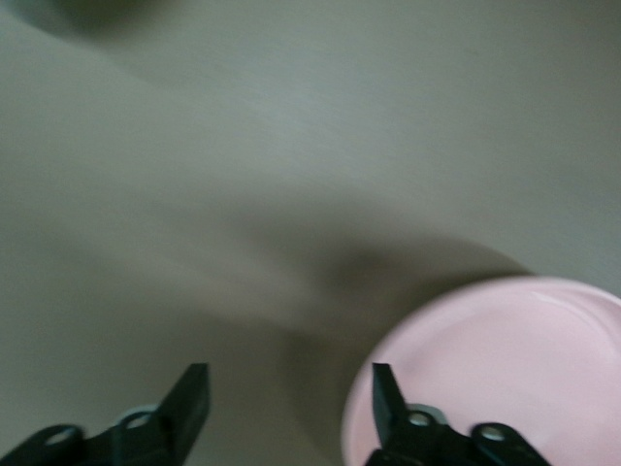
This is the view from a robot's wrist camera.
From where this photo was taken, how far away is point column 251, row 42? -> The photo places point column 251, row 42 at a depth of 223 millimeters.
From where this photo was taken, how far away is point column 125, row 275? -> The photo places point column 125, row 275 at a depth of 251 millimeters.
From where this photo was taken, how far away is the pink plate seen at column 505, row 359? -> The photo places the pink plate seen at column 505, row 359 at a depth of 248 millimeters.
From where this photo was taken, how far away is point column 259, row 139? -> The photo places point column 259, row 139 at a depth of 233 millimeters.
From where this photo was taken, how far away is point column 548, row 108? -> The photo places point column 548, row 108 at a depth of 225 millimeters.
